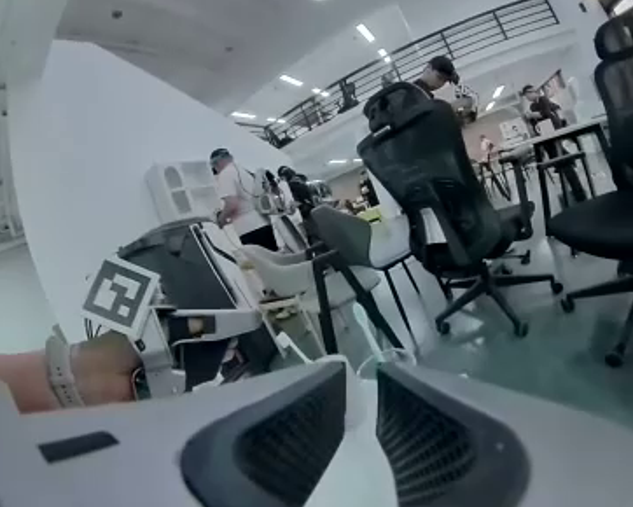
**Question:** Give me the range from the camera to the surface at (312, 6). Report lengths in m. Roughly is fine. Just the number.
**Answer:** 4.4

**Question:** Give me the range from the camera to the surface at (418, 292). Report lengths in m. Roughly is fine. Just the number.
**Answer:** 1.8

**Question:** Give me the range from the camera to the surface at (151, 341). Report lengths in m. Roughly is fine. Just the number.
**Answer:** 0.2

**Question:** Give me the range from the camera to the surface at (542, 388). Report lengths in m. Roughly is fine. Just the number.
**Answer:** 0.6

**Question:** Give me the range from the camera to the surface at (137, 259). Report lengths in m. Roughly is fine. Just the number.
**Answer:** 1.3

